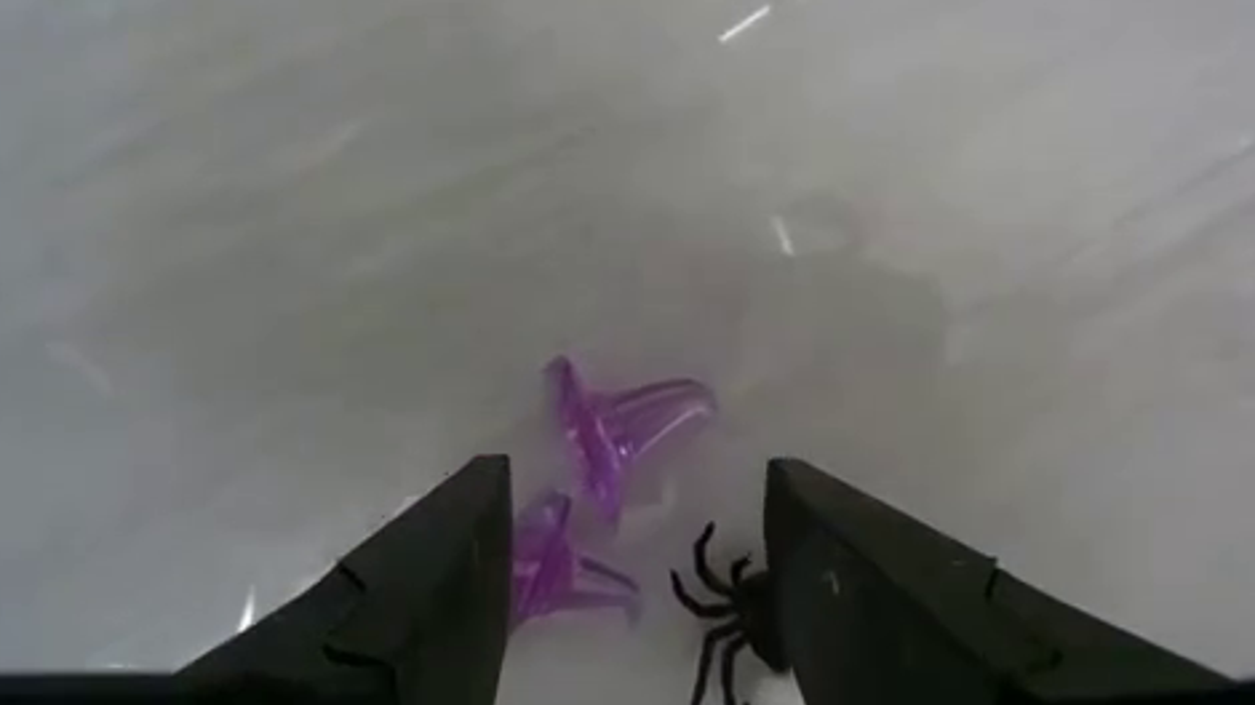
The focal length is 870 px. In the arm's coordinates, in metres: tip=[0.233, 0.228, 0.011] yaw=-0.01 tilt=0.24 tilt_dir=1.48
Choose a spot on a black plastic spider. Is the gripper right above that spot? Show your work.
Black plastic spider: at (748, 591)
Where the gripper would land: (631, 465)
Gap right in the picture ≈ 0.017 m
Gap up in the picture ≈ -0.020 m
Picture right, in the arm's axes = (cos(yaw), sin(yaw)) = (cos(-0.01), sin(-0.01)) = (1.000, -0.010)
Picture up, in the arm's axes = (-sin(yaw), cos(yaw)) = (0.010, 1.000)
Move = gap right · picture right + gap up · picture up = 0.017 · (1.000, -0.010) + (-0.020) · (0.010, 1.000) = (0.017, -0.020) m
Goal = tip + move = (0.233, 0.228) + (0.017, -0.020) = (0.250, 0.208) m
Length of the move = √(0.017² + (-0.020)²) = 0.026 m
Lined up (within 0.02 m)? 0.026 ≥ 0.02, so no
